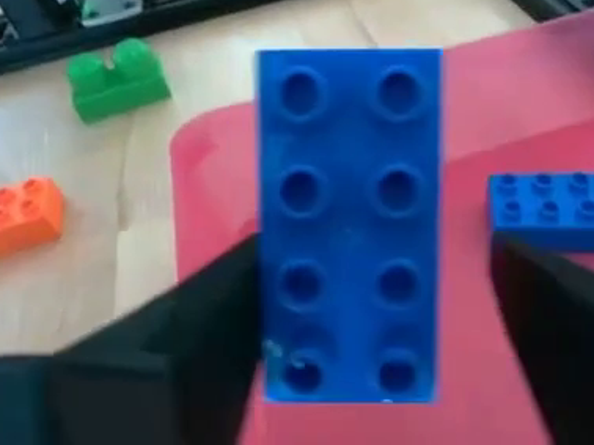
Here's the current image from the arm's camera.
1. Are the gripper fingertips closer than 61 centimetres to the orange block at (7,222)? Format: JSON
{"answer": true}
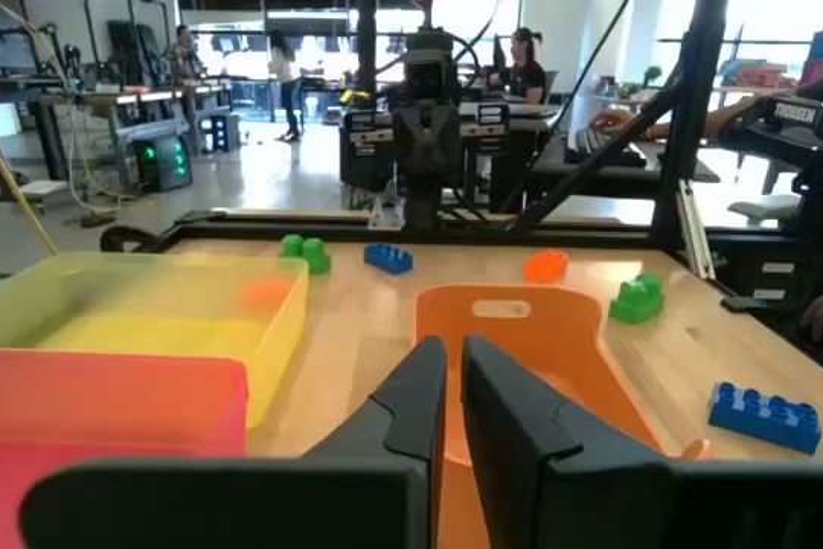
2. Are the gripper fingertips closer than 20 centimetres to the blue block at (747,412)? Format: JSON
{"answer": false}
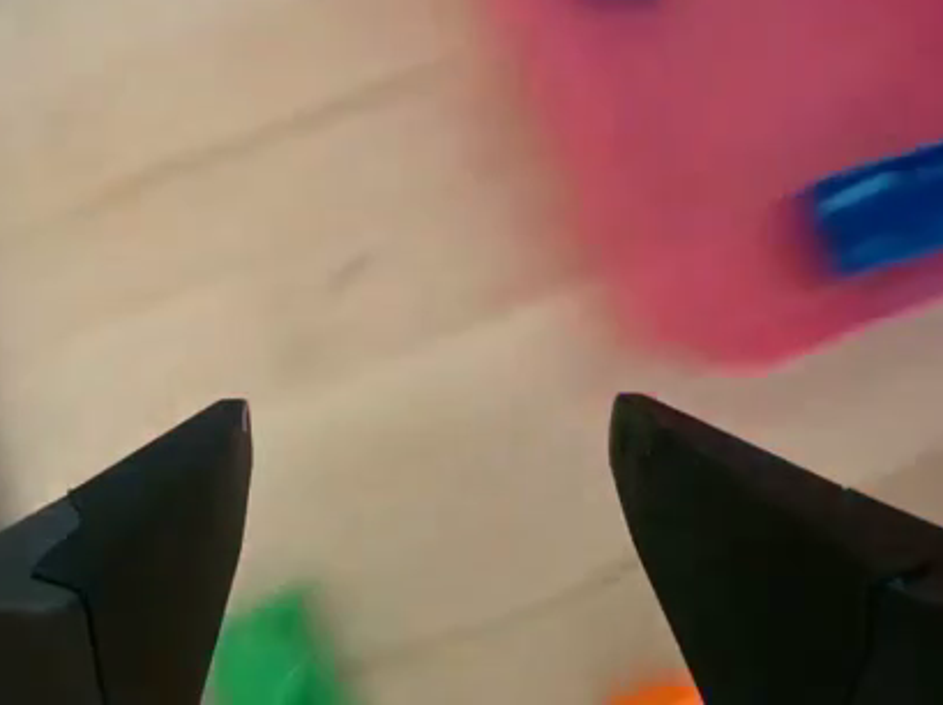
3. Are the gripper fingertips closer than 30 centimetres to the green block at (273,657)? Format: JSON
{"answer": true}
